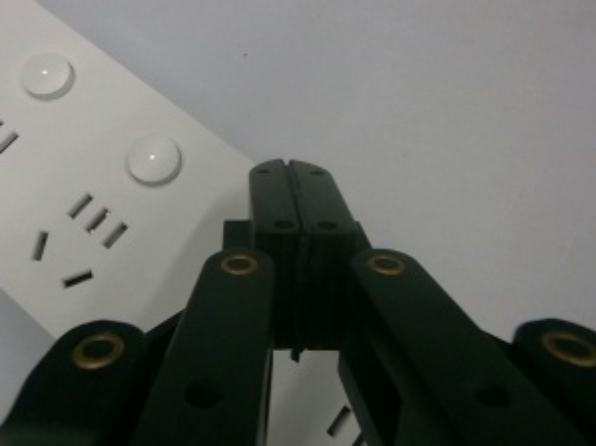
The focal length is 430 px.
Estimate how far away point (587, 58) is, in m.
0.168
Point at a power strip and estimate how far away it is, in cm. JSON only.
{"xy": [66, 174], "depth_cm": 11.8}
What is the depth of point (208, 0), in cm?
17.5
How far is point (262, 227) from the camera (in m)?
0.085
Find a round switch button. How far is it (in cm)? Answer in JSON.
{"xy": [48, 70], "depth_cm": 12.4}
